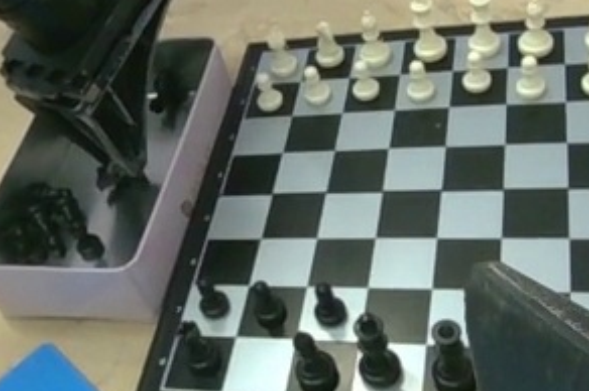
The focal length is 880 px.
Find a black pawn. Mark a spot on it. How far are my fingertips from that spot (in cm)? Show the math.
Where the fingertips would meet: pixel (206, 281), depth ≈ 15.0 cm
Black pawn: pixel (380, 363), depth ≈ 40.1 cm
Forward = object depth - fingertip depth = 40.1 - 15.0 = 25.1 cm
Right of the fingertips ≈ 7.7 cm
Down from the fingertips ≈ 6.3 cm
Straight-line distance = sqrt(forward^2 + right^2 + down^2) = sqrt(25.1^2 + 7.7^2 + 6.3^2) = 27.0 cm
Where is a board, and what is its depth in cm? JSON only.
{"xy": [571, 186], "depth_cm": 44.3}
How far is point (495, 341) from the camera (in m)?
0.14
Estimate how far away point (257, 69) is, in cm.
58.1
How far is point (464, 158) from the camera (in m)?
0.48
